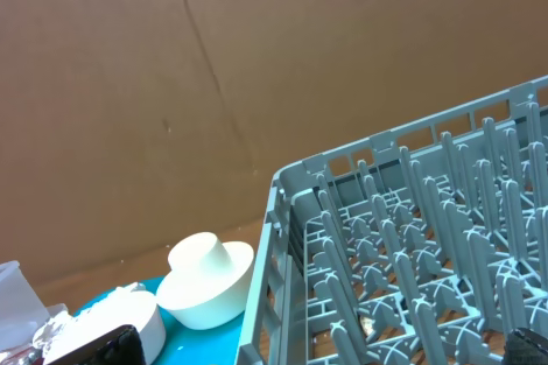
Along the gripper's pointing direction, the grey plastic dish rack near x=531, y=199 lies ahead of the fingertips by 12.1 inches.
The grey plastic dish rack lies to the gripper's right.
